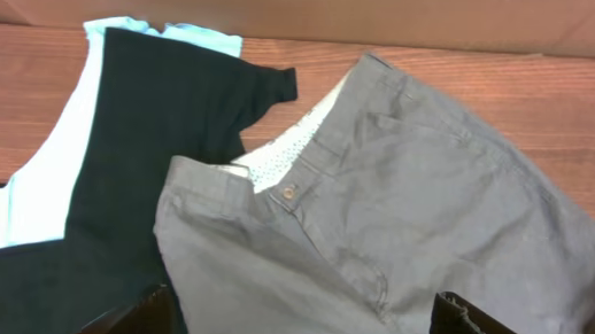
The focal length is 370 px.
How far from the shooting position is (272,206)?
1.660ft

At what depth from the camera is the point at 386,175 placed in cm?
52.4

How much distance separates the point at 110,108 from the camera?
0.508m

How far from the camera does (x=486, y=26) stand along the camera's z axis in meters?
0.534

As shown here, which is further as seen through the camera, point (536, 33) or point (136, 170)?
point (536, 33)

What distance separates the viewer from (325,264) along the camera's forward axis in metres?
0.487

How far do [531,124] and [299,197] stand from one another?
36.8 centimetres

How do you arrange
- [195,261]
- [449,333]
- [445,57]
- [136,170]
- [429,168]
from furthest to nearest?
[445,57] → [429,168] → [136,170] → [195,261] → [449,333]

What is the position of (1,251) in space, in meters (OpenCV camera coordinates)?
(-0.361, 0.104, 0.455)

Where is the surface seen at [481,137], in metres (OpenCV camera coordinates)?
(0.272, -0.044, 0.544)

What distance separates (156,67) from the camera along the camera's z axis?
52.4 centimetres

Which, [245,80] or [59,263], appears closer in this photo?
[59,263]

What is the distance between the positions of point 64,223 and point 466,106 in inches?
22.64

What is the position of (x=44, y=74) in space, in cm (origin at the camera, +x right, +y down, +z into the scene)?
(-37.0, -13.6, 54.8)

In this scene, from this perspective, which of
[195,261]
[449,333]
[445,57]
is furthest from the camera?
[445,57]

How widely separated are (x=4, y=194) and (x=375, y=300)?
0.492 m

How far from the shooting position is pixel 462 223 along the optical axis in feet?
1.666

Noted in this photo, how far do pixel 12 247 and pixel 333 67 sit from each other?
48.9 centimetres

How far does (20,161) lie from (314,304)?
43.9 centimetres

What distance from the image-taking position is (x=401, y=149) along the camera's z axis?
1.755 feet

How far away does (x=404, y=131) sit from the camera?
1.781ft

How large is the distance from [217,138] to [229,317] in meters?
0.232

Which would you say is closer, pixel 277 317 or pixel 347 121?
pixel 277 317
